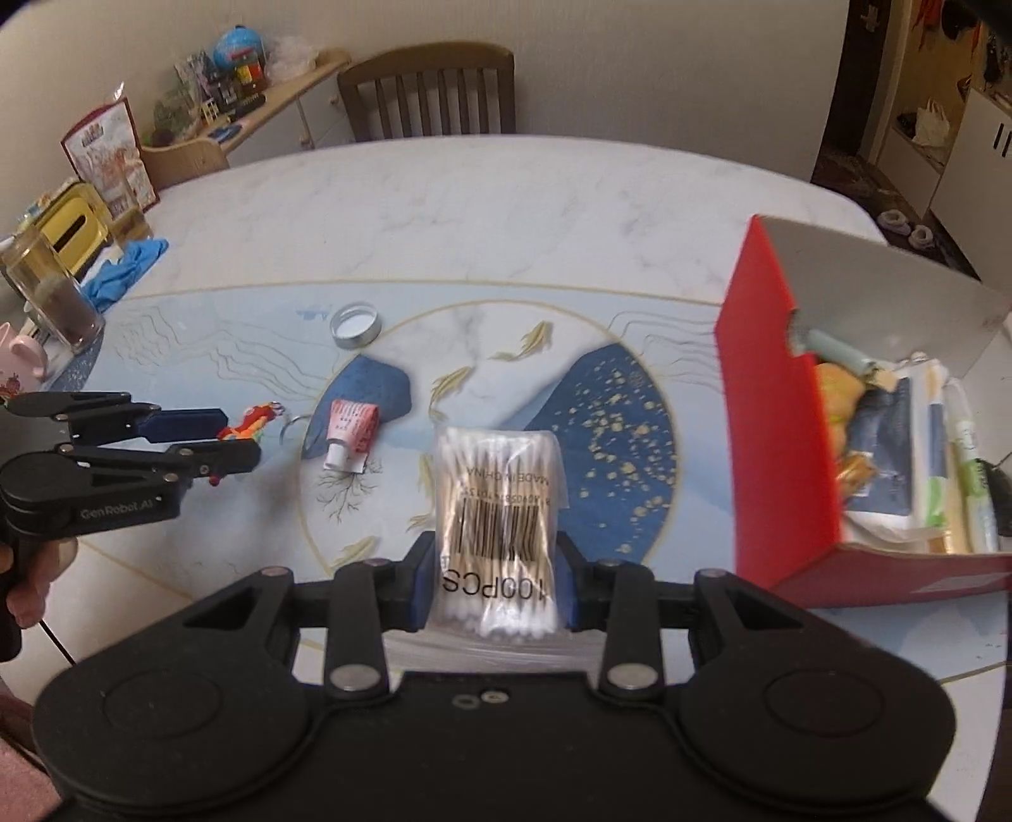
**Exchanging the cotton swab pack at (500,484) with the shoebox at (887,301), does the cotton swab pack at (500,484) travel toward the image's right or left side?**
right

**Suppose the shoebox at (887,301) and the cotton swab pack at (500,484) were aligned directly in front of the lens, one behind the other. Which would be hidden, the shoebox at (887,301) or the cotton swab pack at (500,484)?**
the shoebox

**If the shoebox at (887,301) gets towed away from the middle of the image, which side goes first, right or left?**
right

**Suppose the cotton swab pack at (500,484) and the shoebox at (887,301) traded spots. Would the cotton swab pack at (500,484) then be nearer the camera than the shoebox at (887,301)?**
no

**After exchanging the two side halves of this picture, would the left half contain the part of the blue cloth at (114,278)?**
no

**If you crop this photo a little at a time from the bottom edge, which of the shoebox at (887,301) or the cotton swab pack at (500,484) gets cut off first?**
the cotton swab pack

